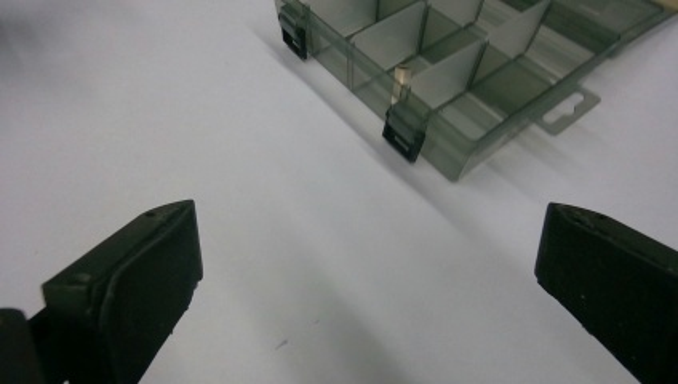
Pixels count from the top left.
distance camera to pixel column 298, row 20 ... 235 millimetres
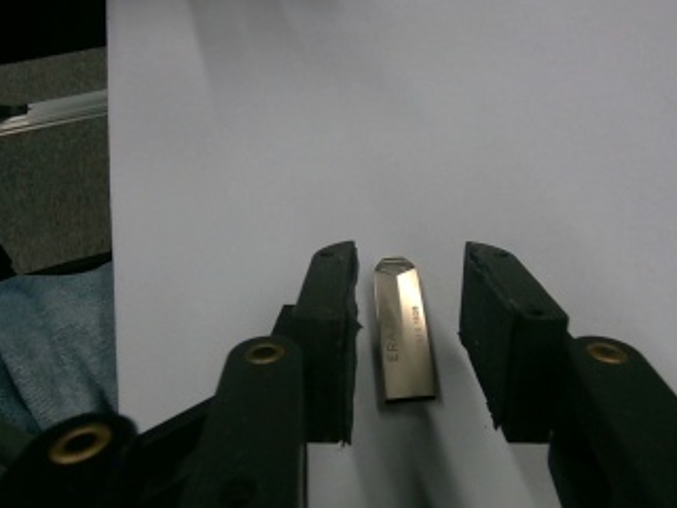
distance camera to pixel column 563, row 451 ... 66 millimetres
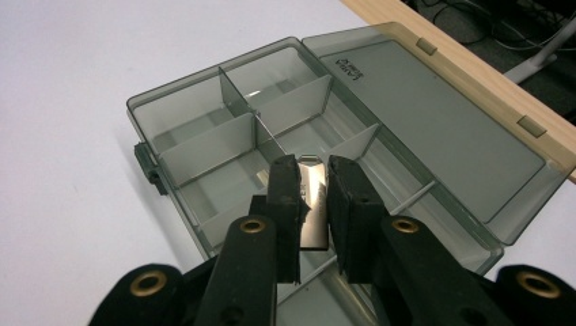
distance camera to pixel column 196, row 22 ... 286 millimetres
